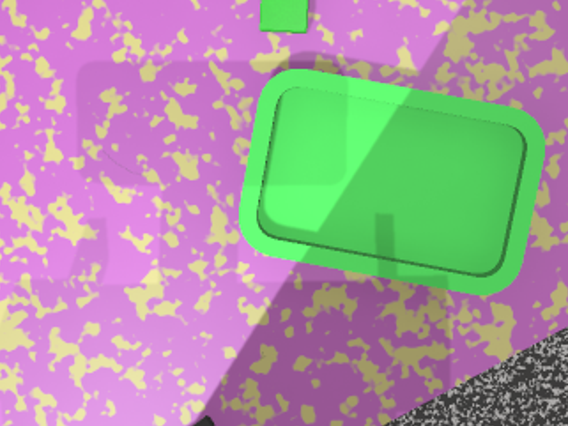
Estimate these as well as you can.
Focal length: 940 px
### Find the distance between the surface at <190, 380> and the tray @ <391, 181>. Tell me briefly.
The direct distance between the surface at <190, 380> and the tray @ <391, 181> works out to 113 mm.

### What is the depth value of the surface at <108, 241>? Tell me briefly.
The distance between the lens and the surface at <108, 241> is 373 mm.

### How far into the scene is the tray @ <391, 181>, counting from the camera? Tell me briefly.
The tray @ <391, 181> has a depth from the camera of 361 mm.

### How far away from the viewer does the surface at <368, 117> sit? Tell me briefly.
From the lens, the surface at <368, 117> is about 358 mm away.

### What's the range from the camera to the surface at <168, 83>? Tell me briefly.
The surface at <168, 83> sits 364 mm from the camera.

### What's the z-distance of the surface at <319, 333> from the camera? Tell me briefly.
Relative to the camera, the surface at <319, 333> sits at a depth of 373 mm.

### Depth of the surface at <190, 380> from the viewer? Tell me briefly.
Looking through the camera, the surface at <190, 380> is about 378 mm away.

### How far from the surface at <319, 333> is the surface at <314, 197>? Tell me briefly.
The Euclidean distance from the surface at <314, 197> to the surface at <319, 333> measures 55 mm.

